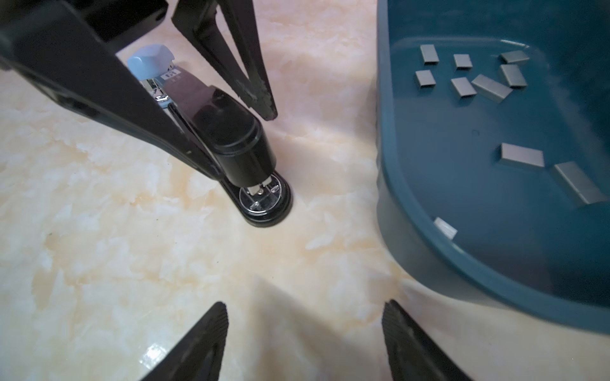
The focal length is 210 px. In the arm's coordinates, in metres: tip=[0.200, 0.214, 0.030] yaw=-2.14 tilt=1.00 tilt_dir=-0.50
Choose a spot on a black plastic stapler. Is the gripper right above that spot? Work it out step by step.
Black plastic stapler: pixel (231, 125)
Where the gripper would land: (306, 314)
Offset right in the image ≈ -0.030 m
Offset up in the image ≈ 0.072 m
Image right, in the arm's axes = (cos(yaw), sin(yaw)) = (cos(-2.14), sin(-2.14)) = (-0.539, -0.842)
Image up, in the arm's axes = (-sin(yaw), cos(yaw)) = (0.842, -0.539)
Move = offset right * image right + offset up * image up = -0.030 * (-0.539, -0.842) + 0.072 * (0.842, -0.539) = (0.077, -0.014) m
Target = tip + move = (0.200, 0.214) + (0.077, -0.014) = (0.277, 0.200) m
Distance to move = sqrt(0.077^2 + (-0.014)^2) = 0.078 m
Lined up (within 0.02 m)? 0.078 >= 0.02, so no
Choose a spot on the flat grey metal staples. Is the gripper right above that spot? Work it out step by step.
Flat grey metal staples: pixel (490, 87)
Where the gripper would land: (306, 314)
Offset right in the image ≈ 0.151 m
Offset up in the image ≈ 0.149 m
Image right, in the arm's axes = (cos(yaw), sin(yaw)) = (cos(-2.14), sin(-2.14)) = (-0.539, -0.842)
Image up, in the arm's axes = (-sin(yaw), cos(yaw)) = (0.842, -0.539)
Move = offset right * image right + offset up * image up = 0.151 * (-0.539, -0.842) + 0.149 * (0.842, -0.539) = (0.044, -0.207) m
Target = tip + move = (0.200, 0.214) + (0.044, -0.207) = (0.244, 0.007) m
Distance to move = sqrt(0.044^2 + (-0.207)^2) = 0.212 m
Lined up (within 0.02 m)? 0.212 >= 0.02, so no
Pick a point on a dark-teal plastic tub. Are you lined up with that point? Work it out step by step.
Dark-teal plastic tub: pixel (382, 98)
Where the gripper would land: (306, 314)
Offset right in the image ≈ 0.040 m
Offset up in the image ≈ 0.077 m
Image right, in the arm's axes = (cos(yaw), sin(yaw)) = (cos(-2.14), sin(-2.14)) = (-0.539, -0.842)
Image up, in the arm's axes = (-sin(yaw), cos(yaw)) = (0.842, -0.539)
Move = offset right * image right + offset up * image up = 0.040 * (-0.539, -0.842) + 0.077 * (0.842, -0.539) = (0.043, -0.075) m
Target = tip + move = (0.200, 0.214) + (0.043, -0.075) = (0.243, 0.139) m
Distance to move = sqrt(0.043^2 + (-0.075)^2) = 0.086 m
Lined up (within 0.02 m)? 0.086 >= 0.02, so no
